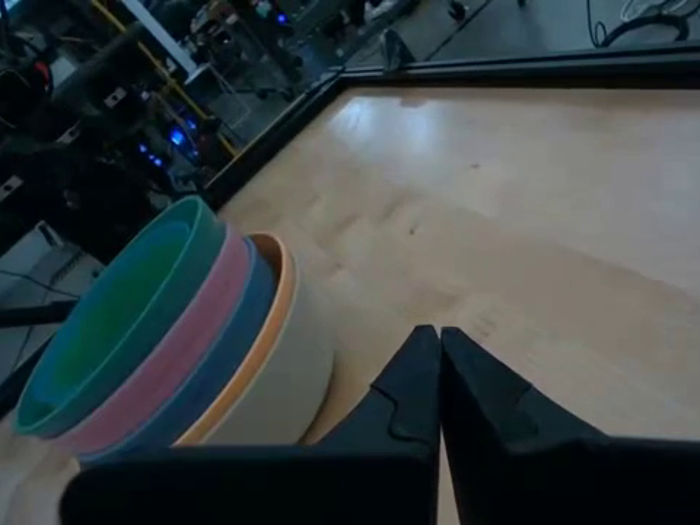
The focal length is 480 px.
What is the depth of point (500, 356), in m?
0.22
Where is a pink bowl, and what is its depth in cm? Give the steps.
Location: (152, 385)
Edges: (83, 453), (247, 255)
Apparent size = sqrt((247 - 83)^2 + (453 - 255)^2) = 257 px
Real size ≈ 11.8 cm
Depth = focal length * real size / apparent size = 480 * 11.8 / 257 = 22.0 cm
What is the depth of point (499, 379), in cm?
7.6
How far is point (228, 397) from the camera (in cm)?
20.9
